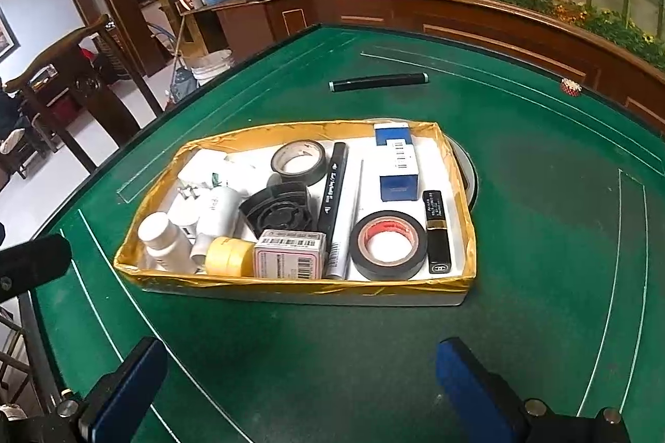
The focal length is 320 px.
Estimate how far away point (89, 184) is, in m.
0.430
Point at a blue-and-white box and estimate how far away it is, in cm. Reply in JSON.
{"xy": [396, 160], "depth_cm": 25.6}
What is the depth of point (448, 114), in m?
0.342
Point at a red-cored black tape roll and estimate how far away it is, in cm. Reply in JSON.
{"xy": [384, 221], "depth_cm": 24.8}
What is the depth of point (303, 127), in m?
0.317
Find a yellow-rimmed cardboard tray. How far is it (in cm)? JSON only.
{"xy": [447, 290], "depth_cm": 18.9}
